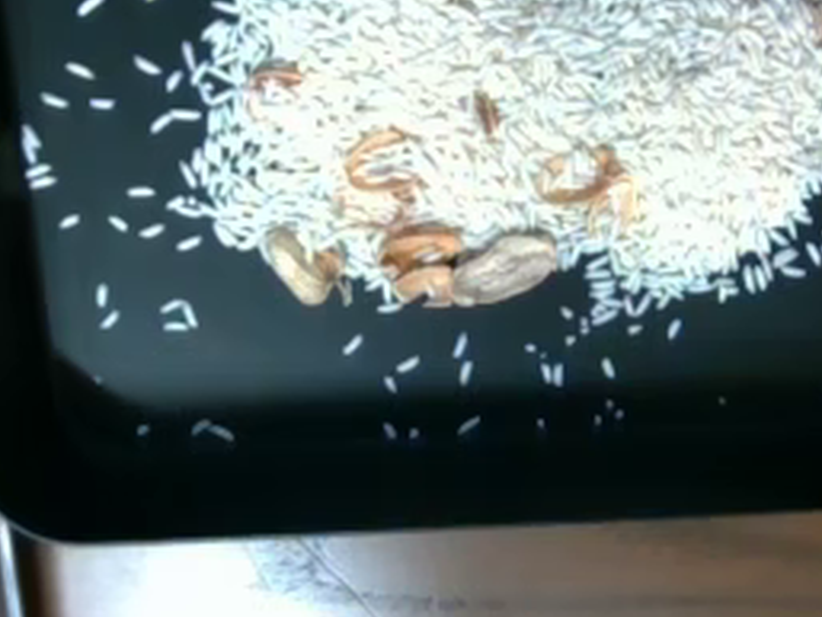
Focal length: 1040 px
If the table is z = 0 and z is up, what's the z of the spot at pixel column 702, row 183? 0.000 m.
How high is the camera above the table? 0.265 m.
